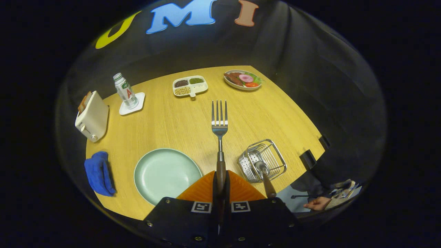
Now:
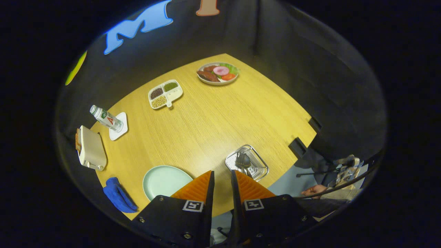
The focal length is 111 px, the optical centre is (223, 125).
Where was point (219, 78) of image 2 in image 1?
[243, 84]
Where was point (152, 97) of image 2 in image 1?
[176, 85]
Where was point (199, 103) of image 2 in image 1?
[222, 101]
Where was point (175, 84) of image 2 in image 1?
[201, 80]
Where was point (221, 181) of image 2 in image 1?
hidden
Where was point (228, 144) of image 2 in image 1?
[244, 143]
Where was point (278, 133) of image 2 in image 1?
[291, 143]
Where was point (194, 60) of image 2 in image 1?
[221, 64]
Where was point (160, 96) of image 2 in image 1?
[184, 87]
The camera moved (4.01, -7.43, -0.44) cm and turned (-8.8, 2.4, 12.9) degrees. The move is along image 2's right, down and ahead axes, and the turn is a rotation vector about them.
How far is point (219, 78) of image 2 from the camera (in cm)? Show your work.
Match in image 1: (243, 84)
Lens distortion: too large to triangulate
Depth ~ 48.5 cm
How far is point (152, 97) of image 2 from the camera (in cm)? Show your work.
Match in image 1: (176, 85)
Lens distortion: too large to triangulate
Depth ~ 42.5 cm
